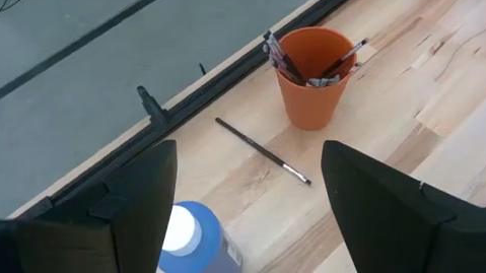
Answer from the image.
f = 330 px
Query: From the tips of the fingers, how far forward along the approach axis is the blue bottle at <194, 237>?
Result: 2.4 inches
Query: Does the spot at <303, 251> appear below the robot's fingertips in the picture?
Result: Yes
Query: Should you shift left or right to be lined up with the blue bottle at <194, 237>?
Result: Left
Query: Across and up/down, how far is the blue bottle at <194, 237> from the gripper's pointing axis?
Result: 1.2 inches to the left, 3.8 inches down
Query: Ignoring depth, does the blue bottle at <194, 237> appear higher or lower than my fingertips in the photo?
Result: Lower
